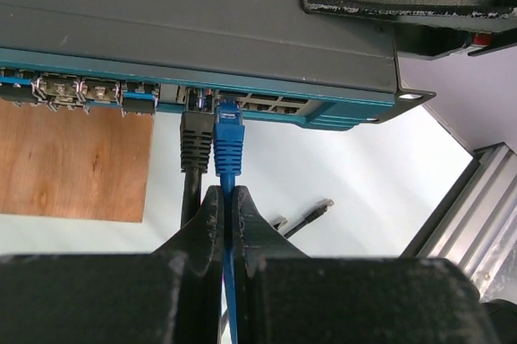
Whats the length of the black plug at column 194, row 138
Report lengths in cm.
Around 2.2 centimeters.

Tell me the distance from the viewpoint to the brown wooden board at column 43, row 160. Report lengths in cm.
Around 39.1 centimeters.

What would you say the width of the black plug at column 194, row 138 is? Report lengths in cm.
Around 1.3 centimeters.

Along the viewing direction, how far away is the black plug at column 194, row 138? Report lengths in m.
Around 0.138 meters.

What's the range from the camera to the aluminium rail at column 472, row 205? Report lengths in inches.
Around 19.4 inches.

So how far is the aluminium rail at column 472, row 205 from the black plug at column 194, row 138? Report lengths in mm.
Around 509 millimeters.

